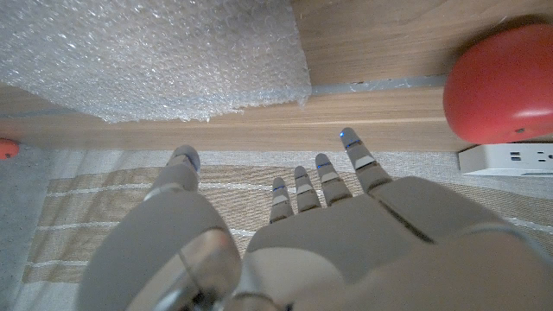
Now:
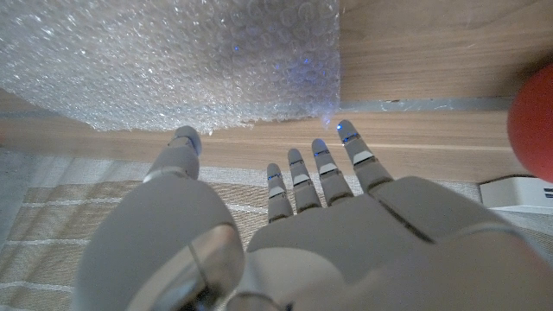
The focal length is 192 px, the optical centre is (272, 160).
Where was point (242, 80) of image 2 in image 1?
[229, 74]
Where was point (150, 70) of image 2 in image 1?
[153, 70]
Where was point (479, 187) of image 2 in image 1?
[458, 155]
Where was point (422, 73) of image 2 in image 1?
[375, 60]
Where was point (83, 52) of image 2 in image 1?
[98, 59]
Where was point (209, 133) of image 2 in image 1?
[207, 120]
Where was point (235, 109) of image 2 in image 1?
[226, 98]
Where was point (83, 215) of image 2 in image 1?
[102, 201]
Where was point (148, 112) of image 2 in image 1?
[152, 105]
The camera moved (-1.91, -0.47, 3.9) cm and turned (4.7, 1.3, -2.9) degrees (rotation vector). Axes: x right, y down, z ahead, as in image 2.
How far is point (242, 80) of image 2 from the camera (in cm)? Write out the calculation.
In image 1: (229, 74)
Lens distortion: small, but non-square pixels can throw off triangulation
Depth ~ 16.9 cm
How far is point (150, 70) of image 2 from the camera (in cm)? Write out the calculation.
In image 1: (153, 70)
Lens distortion: small, but non-square pixels can throw off triangulation
Depth ~ 17.3 cm
